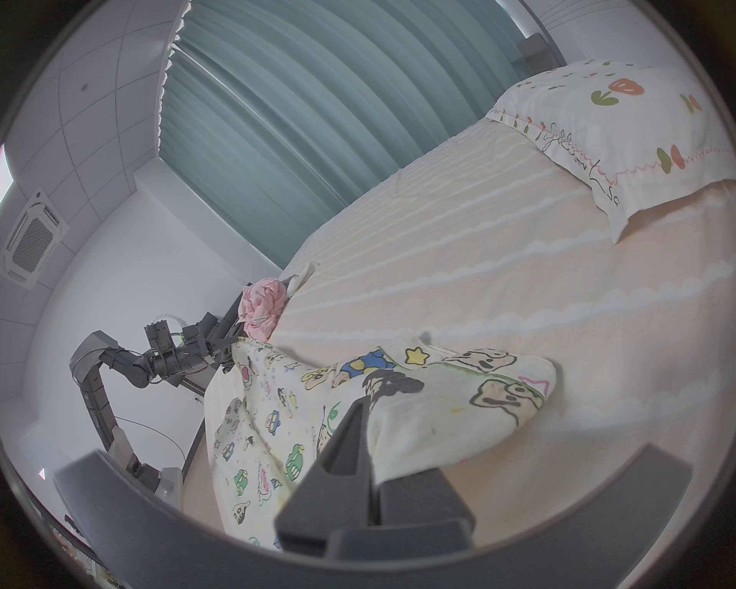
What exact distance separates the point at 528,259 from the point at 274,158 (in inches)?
74.32

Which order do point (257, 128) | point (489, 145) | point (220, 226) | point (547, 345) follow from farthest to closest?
point (220, 226) > point (257, 128) > point (489, 145) > point (547, 345)

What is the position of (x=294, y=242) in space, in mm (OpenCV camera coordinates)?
(-827, -585, 2119)

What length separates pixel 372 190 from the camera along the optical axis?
3.506ft

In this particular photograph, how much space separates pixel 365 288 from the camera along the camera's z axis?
35.2 centimetres

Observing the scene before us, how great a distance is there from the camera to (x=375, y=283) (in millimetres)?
340

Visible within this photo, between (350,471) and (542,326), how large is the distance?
0.158m

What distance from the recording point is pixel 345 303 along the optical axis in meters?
0.370

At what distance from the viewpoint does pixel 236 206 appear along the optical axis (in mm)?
1917

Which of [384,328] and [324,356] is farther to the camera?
[324,356]

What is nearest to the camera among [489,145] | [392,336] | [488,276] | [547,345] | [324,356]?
[547,345]

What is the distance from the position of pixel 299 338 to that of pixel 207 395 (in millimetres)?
881

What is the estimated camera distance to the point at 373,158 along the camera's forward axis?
1183 mm

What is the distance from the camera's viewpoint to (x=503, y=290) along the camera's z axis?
0.163 metres

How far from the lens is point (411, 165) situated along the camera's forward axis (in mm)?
839

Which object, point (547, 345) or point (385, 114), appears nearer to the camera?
point (547, 345)

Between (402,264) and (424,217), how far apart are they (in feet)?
0.433

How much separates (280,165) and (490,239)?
70.88 inches

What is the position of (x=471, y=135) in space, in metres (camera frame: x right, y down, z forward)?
(0.361, -0.556, 0.530)

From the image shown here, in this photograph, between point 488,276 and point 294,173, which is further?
point 294,173

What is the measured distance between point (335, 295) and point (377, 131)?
1.194 meters

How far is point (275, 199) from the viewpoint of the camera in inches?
67.21

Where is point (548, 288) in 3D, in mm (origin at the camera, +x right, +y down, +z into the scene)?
(151, -5, 131)
